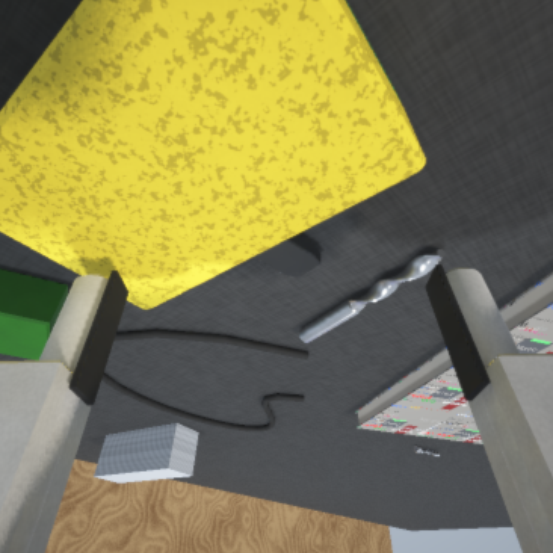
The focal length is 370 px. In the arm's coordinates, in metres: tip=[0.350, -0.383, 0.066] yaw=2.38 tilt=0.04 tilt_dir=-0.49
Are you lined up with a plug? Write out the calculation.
Plug: pixel (292, 256)
Where the gripper would land: (278, 196)
Error right in the picture ≈ 0.005 m
Error up in the picture ≈ -0.024 m
Picture right, in the arm's axes = (cos(yaw), sin(yaw)) = (cos(2.38), sin(2.38)) = (-0.724, 0.690)
Picture up, in the arm's axes = (-sin(yaw), cos(yaw)) = (-0.690, -0.724)
Move = error right · picture right + error up · picture up = 0.005 · (-0.724, 0.690) + (-0.024) · (-0.690, -0.724) = (0.013, 0.021) m
Target = tip + move = (0.350, -0.383) + (0.013, 0.021) = (0.363, -0.362) m
Distance to move = √(0.013² + 0.021²) = 0.025 m
Lined up (within 0.02 m)? 0.025 ≥ 0.02, so no
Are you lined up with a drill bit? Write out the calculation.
Drill bit: pixel (370, 295)
Where the gripper would land: (278, 196)
Error right in the picture ≈ 0.041 m
Error up in the picture ≈ -0.053 m
Picture right, in the arm's axes = (cos(yaw), sin(yaw)) = (cos(2.38), sin(2.38)) = (-0.724, 0.690)
Picture up, in the arm's axes = (-sin(yaw), cos(yaw)) = (-0.690, -0.724)
Move = error right · picture right + error up · picture up = 0.041 · (-0.724, 0.690) + (-0.053) · (-0.690, -0.724) = (0.007, 0.067) m
Target = tip + move = (0.350, -0.383) + (0.007, 0.067) = (0.357, -0.316) m
Distance to move = √(0.007² + 0.067²) = 0.067 m
Lined up (within 0.02 m)? 0.067 ≥ 0.02, so no
